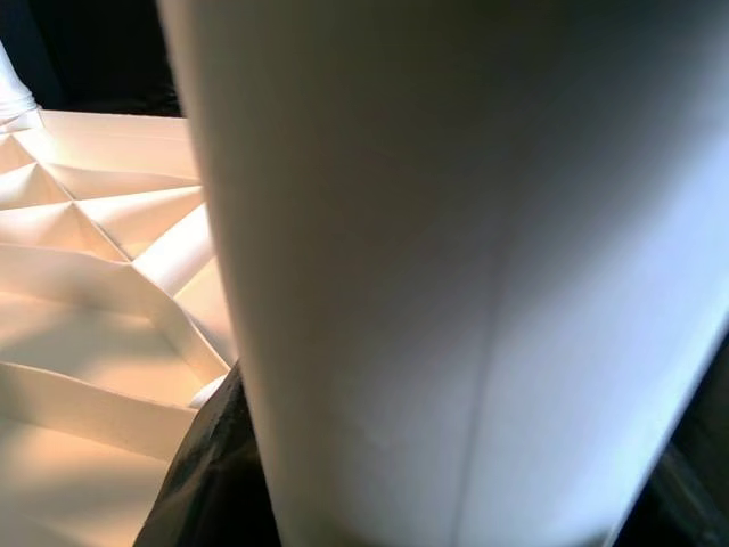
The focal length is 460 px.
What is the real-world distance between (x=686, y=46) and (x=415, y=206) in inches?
1.11

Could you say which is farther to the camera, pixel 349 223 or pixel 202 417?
pixel 202 417

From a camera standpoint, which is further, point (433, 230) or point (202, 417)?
point (202, 417)

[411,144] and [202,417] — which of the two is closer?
[411,144]

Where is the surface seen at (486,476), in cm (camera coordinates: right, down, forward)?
(1.6, 2.7, 6.0)

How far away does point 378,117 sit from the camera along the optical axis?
4.3 centimetres

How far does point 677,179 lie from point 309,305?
41 mm

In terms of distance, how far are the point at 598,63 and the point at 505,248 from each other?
0.02m

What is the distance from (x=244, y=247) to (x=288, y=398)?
0.80 inches

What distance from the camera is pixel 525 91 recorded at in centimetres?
4.1

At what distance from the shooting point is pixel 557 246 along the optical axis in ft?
0.15

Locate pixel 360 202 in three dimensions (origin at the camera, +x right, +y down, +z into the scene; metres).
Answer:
(0.000, -0.006, 0.046)

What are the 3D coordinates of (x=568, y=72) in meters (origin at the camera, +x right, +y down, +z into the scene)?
(0.018, -0.017, 0.041)

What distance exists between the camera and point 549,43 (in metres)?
0.04

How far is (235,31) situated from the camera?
0.04 m

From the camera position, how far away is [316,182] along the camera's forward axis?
46mm

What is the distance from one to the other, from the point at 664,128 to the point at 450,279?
0.03m

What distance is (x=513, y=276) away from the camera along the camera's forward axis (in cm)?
4.9

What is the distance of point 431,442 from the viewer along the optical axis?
5.8cm

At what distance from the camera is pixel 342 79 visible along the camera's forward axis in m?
0.04
